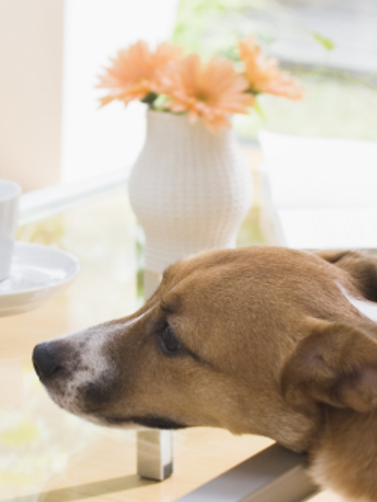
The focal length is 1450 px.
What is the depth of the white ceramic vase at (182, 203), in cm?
146.2
